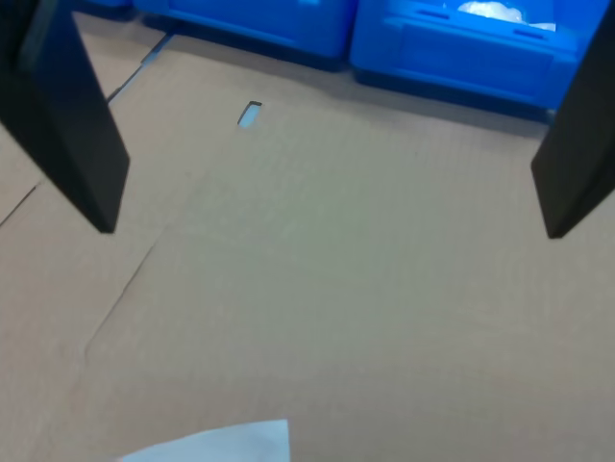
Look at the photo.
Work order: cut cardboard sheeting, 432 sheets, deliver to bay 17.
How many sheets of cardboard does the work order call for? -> The work order calls for 432 sheets.
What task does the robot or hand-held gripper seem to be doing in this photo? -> Picking and sorting items
Which is closer: the surface at x=441, y=200, the surface at x=564, y=394? Tell me briefly. -> Going with the surface at x=564, y=394.
depth of the surface at x=327, y=172
Tell me briefly. -> 13.6 in.
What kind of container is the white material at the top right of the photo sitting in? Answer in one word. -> Bin
Which one is deeper in the image, the spot @ x=221, y=445 or the surface at x=486, y=215? Tell me briefly. -> Probably the surface at x=486, y=215.
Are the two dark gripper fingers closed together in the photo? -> No, the two fingers are wide apart.
